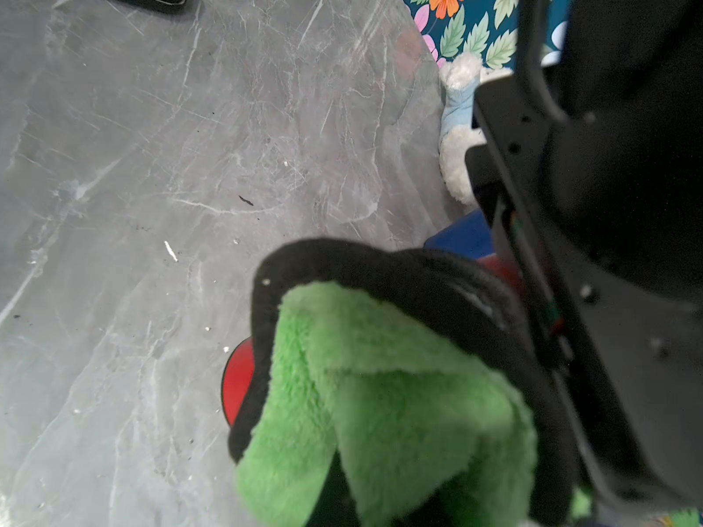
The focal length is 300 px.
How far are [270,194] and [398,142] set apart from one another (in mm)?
228

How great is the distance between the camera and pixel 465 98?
381 millimetres

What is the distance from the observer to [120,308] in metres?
0.233

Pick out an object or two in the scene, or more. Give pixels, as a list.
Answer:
- green cloth (390,388)

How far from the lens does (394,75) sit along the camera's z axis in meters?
0.495

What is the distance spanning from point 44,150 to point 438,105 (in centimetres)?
52.9

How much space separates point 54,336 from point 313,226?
215mm

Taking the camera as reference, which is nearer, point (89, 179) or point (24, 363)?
point (24, 363)

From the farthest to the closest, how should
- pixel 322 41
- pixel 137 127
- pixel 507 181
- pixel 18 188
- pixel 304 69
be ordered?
pixel 322 41
pixel 304 69
pixel 137 127
pixel 18 188
pixel 507 181

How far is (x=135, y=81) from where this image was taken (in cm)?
29.1

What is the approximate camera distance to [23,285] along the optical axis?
21.4 cm

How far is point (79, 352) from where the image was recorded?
0.215 metres

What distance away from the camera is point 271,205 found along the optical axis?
31.5 centimetres

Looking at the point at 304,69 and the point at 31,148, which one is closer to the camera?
the point at 31,148

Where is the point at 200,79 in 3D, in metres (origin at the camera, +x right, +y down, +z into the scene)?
(-0.161, -0.185, 0.323)

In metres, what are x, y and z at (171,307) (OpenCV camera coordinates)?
(-0.143, 0.033, 0.247)

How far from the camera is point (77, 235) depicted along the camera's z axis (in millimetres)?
235

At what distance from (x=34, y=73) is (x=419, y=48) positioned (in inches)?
22.10
